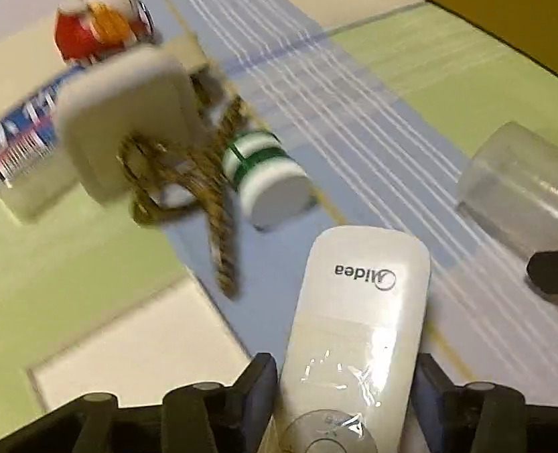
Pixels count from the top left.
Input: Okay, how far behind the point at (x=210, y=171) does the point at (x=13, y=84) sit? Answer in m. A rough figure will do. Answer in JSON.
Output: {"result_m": 0.09}
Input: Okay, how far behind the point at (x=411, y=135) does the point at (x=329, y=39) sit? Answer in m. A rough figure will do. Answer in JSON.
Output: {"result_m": 0.06}
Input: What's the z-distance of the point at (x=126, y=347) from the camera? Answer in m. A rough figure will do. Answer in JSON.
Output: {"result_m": 0.20}
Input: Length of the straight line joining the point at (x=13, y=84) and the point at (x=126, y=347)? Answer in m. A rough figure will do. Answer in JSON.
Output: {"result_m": 0.23}
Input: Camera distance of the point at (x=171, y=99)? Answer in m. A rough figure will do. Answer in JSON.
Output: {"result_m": 0.22}
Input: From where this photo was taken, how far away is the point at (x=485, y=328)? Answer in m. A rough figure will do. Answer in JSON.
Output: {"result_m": 0.19}
